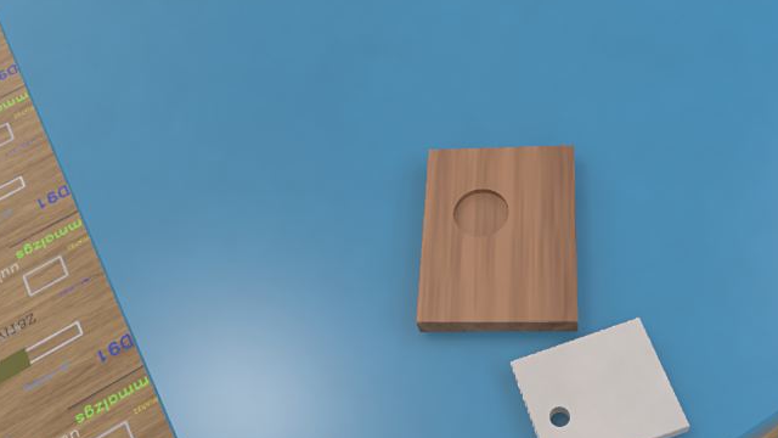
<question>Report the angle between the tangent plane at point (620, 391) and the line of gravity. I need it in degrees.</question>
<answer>90</answer>
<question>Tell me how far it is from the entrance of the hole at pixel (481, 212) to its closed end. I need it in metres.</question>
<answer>0.004</answer>
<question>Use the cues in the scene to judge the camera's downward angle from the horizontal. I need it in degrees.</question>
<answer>58</answer>
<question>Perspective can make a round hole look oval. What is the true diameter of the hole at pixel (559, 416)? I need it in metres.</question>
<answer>0.010</answer>
